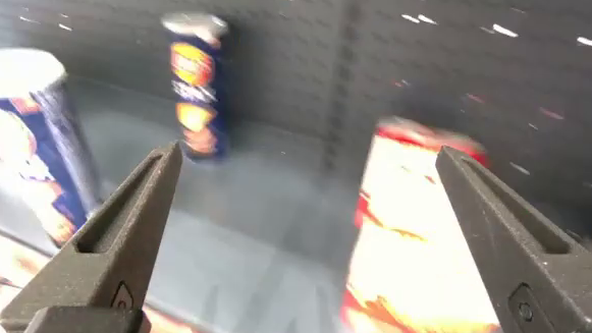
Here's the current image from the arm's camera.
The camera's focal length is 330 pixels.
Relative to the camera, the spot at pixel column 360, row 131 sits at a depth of 18.1 in.
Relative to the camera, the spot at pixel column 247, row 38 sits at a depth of 18.2 in.
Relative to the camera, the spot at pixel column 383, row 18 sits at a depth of 15.0 in.
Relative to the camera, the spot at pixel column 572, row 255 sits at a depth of 3.0 in.
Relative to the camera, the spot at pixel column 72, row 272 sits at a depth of 2.6 in.
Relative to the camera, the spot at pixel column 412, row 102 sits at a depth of 16.2 in.
